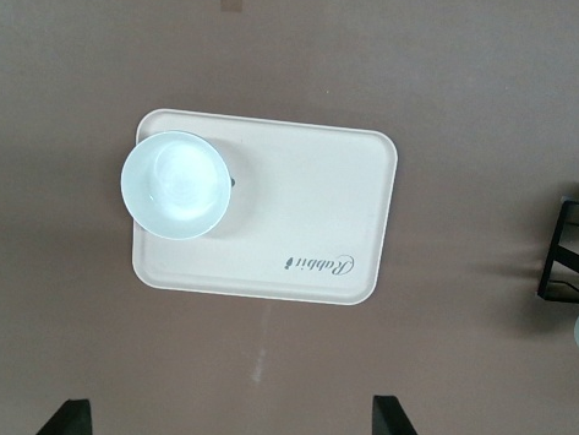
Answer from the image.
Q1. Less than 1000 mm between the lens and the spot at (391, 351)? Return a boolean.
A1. True

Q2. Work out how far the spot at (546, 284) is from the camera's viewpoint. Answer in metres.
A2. It's 0.622 m away.

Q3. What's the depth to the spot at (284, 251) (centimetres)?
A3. It's 59.5 cm away.

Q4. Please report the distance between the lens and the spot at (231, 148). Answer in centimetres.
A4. 56.0 cm, roughly.

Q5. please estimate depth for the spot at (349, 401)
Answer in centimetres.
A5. That's 65.4 cm.

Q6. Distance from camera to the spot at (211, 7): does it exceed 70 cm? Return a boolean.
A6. False

